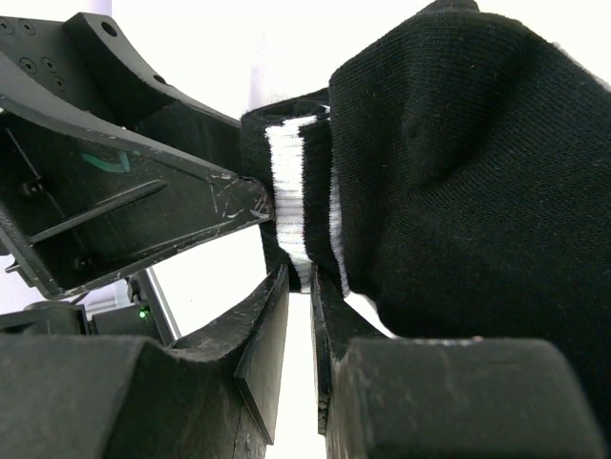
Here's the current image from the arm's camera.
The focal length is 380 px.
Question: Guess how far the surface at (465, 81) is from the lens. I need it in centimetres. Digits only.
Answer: 8

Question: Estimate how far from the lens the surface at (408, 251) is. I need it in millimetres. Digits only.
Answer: 112

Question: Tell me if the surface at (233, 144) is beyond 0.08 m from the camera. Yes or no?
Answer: Yes

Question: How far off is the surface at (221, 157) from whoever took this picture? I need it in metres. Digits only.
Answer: 0.17

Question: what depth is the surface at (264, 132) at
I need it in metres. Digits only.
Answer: 0.12

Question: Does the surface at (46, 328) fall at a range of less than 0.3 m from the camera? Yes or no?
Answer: No

